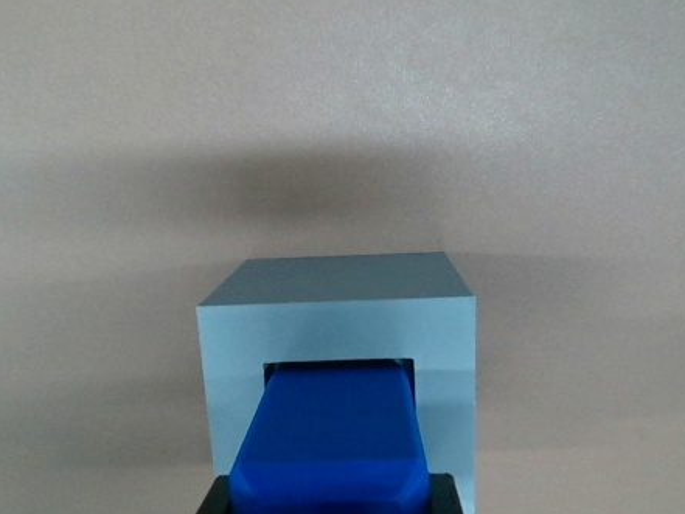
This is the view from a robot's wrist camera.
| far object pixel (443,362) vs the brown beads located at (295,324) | brown beads not visible |
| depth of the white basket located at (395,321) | can't see any white basket |
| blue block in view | yep |
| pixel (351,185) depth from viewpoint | 26.4 cm |
